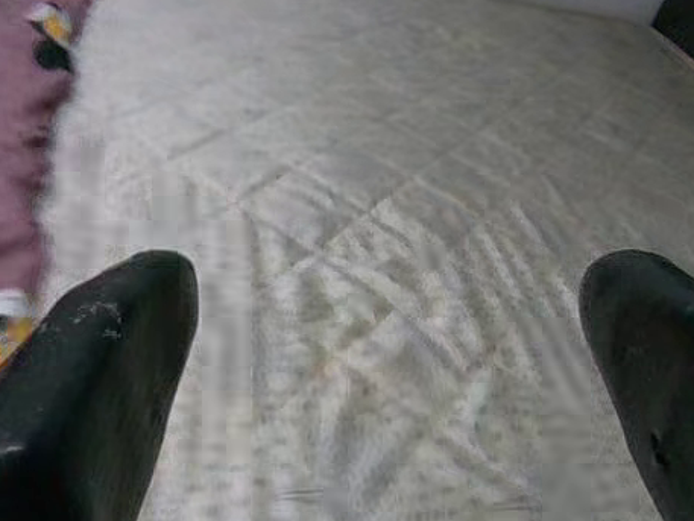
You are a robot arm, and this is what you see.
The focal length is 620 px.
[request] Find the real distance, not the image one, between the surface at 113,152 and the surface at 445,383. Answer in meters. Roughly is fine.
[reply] I get 0.40 m.
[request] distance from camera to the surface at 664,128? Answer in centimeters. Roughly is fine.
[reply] Depth: 103 cm.
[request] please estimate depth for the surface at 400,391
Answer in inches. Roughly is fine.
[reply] It's about 19 in away.
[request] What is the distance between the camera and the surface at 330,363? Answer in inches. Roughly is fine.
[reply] 20 in.
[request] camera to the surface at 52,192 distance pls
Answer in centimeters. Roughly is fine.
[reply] I'd say 57 cm.
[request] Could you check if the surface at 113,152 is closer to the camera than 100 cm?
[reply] Yes
